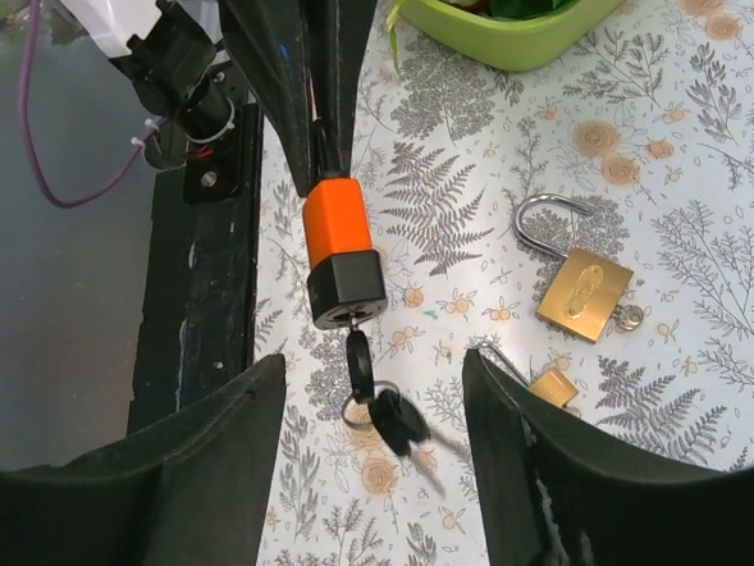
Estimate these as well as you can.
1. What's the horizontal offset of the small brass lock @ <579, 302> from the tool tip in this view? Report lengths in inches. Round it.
Maybe 6 in to the right.
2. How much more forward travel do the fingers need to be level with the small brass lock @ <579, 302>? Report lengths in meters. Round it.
0.17 m from the fingertips.
